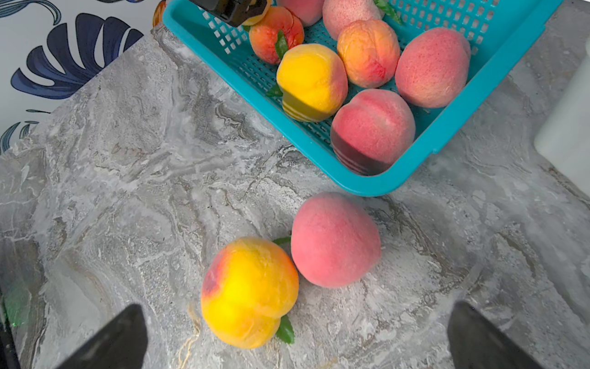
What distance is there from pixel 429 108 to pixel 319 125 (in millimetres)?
122

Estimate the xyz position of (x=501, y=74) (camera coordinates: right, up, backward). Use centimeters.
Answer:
(15.7, 7.9, -22.3)

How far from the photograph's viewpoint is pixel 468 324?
0.090 m

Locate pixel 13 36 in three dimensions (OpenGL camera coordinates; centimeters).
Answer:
(-43.3, 21.4, -45.8)

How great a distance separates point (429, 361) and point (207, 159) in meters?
0.301

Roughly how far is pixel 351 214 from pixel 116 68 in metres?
0.483

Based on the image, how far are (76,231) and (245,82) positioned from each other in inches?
11.52

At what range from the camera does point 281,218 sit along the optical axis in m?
0.338

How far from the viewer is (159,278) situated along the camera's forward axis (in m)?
0.347

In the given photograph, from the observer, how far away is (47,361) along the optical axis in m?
0.344

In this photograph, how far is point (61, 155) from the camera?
0.459 m

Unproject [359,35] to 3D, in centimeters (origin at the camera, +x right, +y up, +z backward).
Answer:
(6.9, 14.9, -31.3)

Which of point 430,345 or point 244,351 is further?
point 244,351

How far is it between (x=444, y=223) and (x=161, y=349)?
0.293 m

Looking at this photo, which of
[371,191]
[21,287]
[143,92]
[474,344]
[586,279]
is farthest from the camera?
[143,92]

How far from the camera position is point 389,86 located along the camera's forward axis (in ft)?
1.136

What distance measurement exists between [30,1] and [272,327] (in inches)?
22.10

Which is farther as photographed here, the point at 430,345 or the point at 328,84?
the point at 328,84

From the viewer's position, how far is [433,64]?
276mm

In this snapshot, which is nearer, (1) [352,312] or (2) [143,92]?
(1) [352,312]

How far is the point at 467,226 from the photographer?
0.289 m

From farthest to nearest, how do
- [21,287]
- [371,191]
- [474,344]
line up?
[21,287] > [371,191] > [474,344]

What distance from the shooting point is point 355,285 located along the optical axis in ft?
0.970
